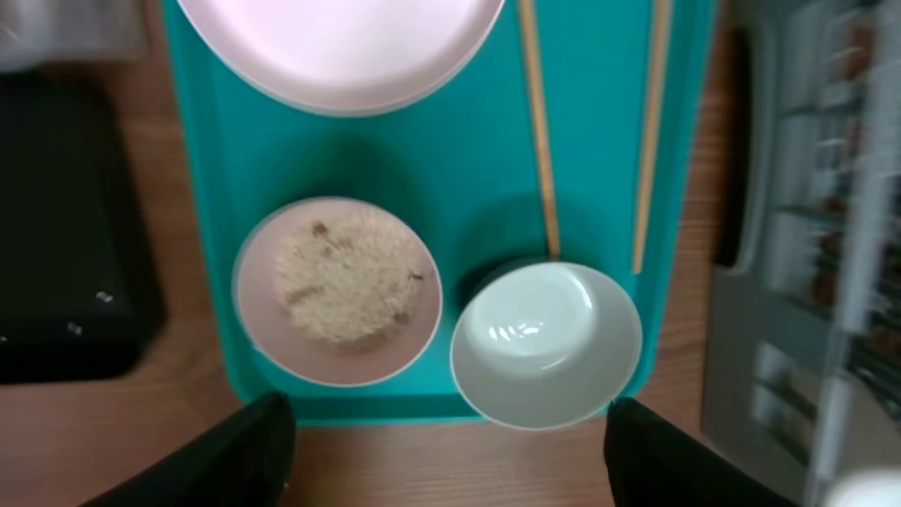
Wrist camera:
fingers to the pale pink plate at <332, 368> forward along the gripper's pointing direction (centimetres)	16.3
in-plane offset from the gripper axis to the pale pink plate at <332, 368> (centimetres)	left: 7.7 / down: 12.4
